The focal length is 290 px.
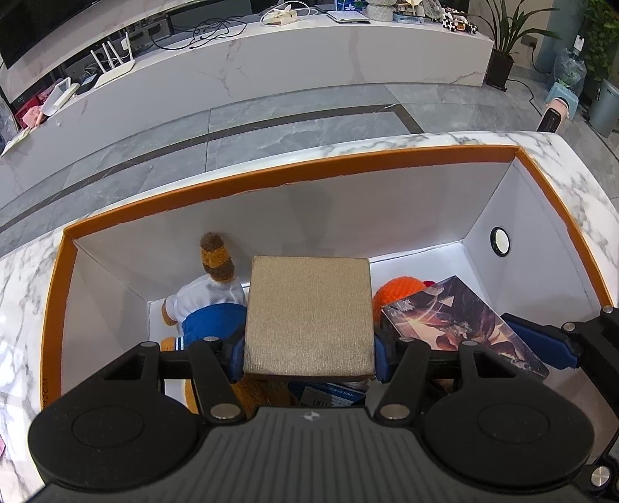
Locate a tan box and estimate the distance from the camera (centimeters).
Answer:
[310,310], 12.3 centimeters

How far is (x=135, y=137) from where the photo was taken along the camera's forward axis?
1.007m

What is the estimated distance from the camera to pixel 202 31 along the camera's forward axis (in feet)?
2.936

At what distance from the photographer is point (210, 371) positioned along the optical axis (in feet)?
0.254

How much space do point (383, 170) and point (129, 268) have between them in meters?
0.167

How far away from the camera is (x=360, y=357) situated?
11.4 cm

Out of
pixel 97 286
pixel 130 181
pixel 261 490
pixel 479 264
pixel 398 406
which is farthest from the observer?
pixel 130 181

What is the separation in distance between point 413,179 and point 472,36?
1.408 metres

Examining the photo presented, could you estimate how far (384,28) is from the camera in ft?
2.791

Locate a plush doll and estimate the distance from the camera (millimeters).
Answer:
[211,294], 155 millimeters

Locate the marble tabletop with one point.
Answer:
[23,279]

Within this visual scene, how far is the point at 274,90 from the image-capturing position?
1042 mm

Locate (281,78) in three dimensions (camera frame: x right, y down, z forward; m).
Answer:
(-0.118, -0.730, 0.998)

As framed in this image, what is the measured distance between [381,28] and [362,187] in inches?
45.61

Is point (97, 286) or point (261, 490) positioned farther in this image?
point (97, 286)

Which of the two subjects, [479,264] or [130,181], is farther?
[130,181]

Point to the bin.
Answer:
(286, 176)

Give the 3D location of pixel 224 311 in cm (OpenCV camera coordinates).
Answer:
(-4.7, 2.8, 15.1)

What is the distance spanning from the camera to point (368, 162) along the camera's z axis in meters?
0.133

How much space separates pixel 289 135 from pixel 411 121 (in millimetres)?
462

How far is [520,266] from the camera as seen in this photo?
16.0cm
